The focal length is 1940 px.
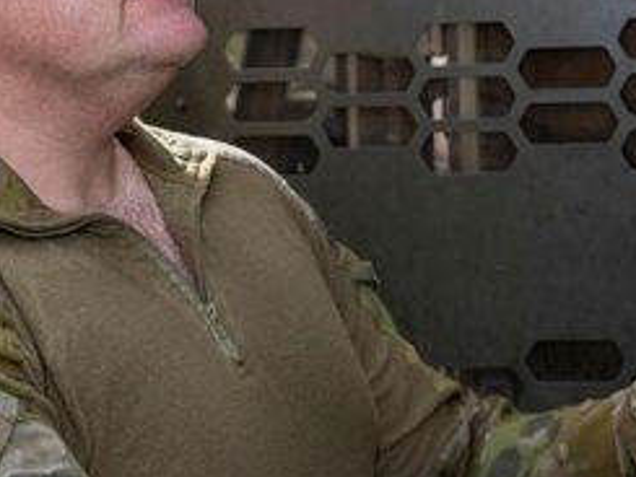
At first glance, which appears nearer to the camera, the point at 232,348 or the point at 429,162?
the point at 232,348

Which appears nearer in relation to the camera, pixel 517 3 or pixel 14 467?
pixel 14 467

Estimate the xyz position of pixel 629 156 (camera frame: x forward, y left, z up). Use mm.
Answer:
(2733, -443, 115)

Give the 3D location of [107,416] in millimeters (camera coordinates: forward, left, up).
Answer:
(1938, 204, -173)

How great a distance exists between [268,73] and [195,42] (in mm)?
733

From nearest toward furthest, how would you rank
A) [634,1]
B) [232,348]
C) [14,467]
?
[14,467], [232,348], [634,1]

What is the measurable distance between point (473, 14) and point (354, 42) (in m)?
0.18

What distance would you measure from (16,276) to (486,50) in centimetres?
101

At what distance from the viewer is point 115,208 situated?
86.5 inches

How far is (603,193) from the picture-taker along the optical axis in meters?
2.67

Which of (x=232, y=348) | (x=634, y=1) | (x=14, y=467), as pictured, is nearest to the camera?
(x=14, y=467)

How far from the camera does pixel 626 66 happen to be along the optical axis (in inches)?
105

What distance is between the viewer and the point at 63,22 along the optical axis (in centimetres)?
204

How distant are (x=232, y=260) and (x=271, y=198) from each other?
7.2 inches

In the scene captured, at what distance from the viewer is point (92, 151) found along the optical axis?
85.8 inches

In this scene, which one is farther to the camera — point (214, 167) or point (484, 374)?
point (484, 374)

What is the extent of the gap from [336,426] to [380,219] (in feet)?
2.05

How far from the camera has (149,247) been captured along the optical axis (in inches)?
81.8

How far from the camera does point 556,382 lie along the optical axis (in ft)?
9.09

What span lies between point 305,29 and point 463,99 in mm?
246

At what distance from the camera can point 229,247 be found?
2227mm

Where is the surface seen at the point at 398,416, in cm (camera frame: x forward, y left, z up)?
(242, -10, -22)

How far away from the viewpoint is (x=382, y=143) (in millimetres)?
2805
